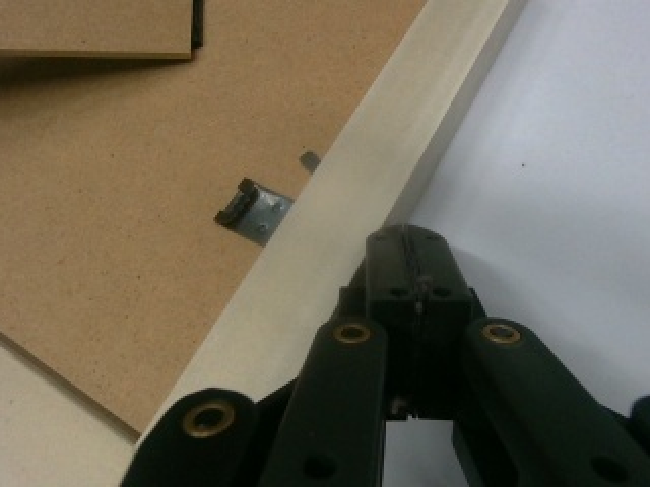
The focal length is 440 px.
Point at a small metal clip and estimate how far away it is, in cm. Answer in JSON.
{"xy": [254, 214], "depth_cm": 12.9}
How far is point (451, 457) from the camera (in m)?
0.099
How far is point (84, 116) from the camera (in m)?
0.177
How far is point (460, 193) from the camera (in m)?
0.115
